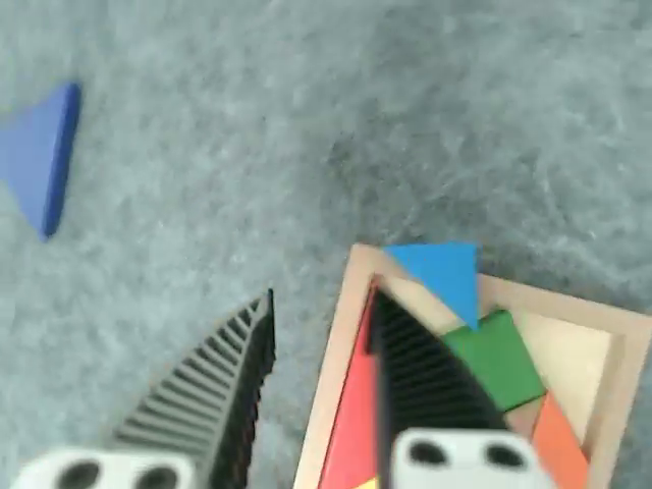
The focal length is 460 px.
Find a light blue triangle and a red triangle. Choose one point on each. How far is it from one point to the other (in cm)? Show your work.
Light blue triangle: pixel (443, 272), depth ≈ 17.7 cm
Red triangle: pixel (351, 409), depth ≈ 19.0 cm
Offset in the image plane ≈ 6.7 cm
Depth offset = 19.0 - 17.7 = 1.3 cm
Straight-line distance = √(offset in the image plane² + depth offset²) = √(6.7² + 1.3²) = 6.8 cm
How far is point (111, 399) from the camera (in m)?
0.205
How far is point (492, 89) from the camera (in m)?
0.190
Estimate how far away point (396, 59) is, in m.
0.191
